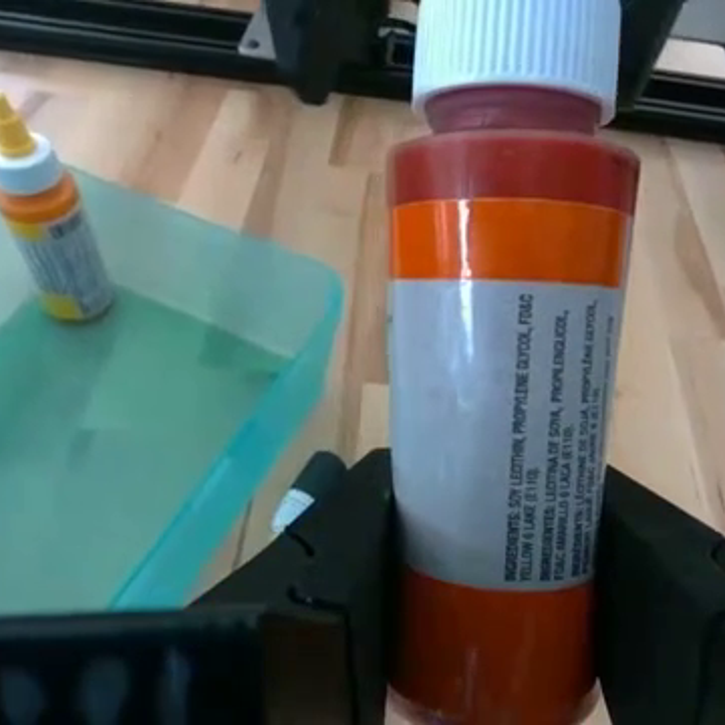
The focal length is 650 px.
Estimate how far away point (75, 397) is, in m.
0.317
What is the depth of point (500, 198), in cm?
7.4
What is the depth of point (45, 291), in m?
0.327
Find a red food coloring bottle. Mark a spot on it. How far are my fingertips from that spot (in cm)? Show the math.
Where the fingertips would meet: at (490, 483), depth ≈ 11.0 cm
Red food coloring bottle: at (500, 383), depth ≈ 7.6 cm
Ahead = object depth − fingertip depth = 7.6 − 11.0 = -3.4 cm
Right of the fingertips ≈ -0.2 cm
Down from the fingertips ≈ -1.7 cm
Straight-line distance = √(ahead² + right² + down²) = √((-3.4)² + (-0.2)² + (-1.7)²) = 3.8 cm
